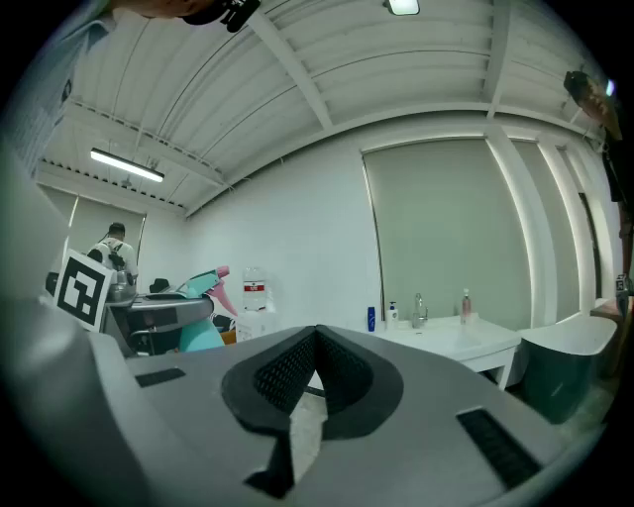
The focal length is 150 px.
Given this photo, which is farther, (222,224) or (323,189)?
(222,224)

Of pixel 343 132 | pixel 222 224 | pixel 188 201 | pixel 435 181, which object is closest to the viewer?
pixel 435 181

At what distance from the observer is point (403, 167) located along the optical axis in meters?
1.28

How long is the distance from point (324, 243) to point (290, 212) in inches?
22.27

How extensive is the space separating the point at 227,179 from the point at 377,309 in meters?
2.75

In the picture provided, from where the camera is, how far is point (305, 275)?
1.40 metres

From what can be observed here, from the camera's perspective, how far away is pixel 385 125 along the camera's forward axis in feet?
4.08

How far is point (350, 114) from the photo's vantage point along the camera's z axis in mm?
1238

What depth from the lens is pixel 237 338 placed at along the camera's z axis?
1.37 m

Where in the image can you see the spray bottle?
(204, 285)

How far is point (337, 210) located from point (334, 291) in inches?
28.98

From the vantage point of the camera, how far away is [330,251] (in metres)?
1.33

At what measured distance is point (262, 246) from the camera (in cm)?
174.0

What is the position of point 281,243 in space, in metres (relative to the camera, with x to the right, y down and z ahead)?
(-0.380, -0.101, 1.597)

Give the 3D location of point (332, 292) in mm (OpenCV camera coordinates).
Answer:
(134, 348, 1262)

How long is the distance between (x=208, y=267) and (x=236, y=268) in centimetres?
92.8

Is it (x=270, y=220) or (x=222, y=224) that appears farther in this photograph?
(x=222, y=224)

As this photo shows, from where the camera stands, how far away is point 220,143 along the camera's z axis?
5.019 ft
